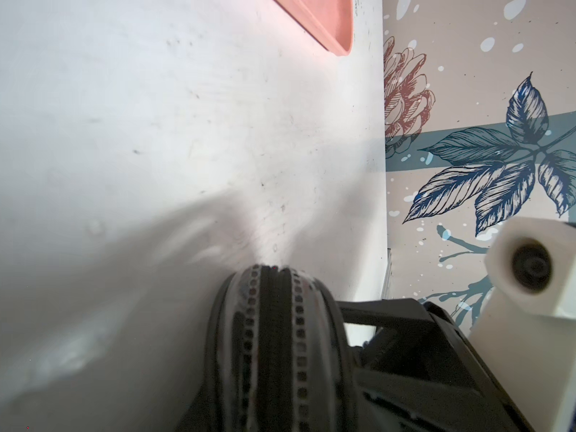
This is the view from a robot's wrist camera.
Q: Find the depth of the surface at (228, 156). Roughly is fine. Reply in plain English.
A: About 92mm.
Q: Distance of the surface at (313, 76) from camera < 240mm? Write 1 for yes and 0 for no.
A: 1
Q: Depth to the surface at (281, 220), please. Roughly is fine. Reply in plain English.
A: The depth is 132mm.
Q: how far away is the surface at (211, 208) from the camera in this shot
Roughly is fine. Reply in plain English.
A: It's 85mm away.
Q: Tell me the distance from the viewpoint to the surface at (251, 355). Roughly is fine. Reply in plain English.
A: About 66mm from the camera.
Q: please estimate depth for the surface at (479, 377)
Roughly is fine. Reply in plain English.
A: Looks like 122mm.
